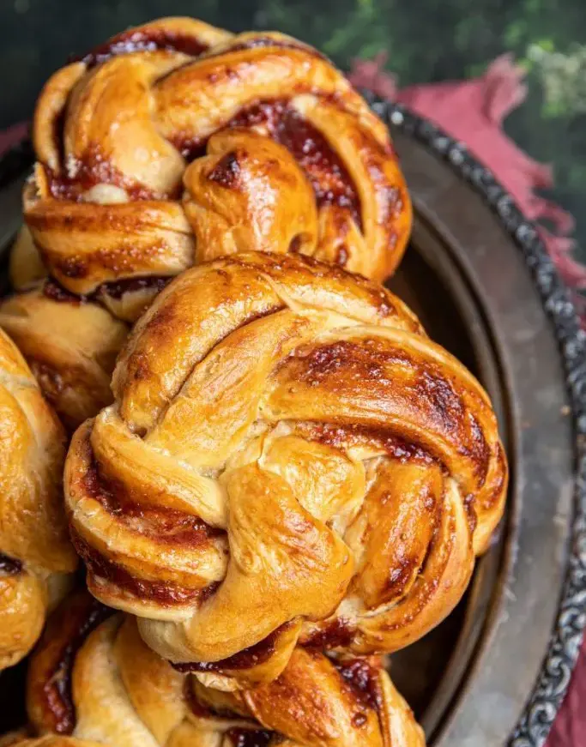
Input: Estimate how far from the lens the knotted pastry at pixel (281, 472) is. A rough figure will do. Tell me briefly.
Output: It's about 317 mm away.
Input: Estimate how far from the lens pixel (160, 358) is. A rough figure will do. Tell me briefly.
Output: It's about 318 mm away.
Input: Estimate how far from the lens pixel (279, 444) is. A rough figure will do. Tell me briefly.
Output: It's about 321 mm away.
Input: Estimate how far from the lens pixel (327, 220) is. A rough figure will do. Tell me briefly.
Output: It's about 384 mm away.
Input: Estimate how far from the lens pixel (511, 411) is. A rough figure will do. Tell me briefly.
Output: It's about 424 mm away.
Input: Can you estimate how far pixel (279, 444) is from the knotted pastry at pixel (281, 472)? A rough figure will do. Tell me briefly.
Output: About 8 mm, straight-line.
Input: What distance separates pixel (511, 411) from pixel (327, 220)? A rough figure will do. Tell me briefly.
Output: Roughly 90 mm in a straight line.
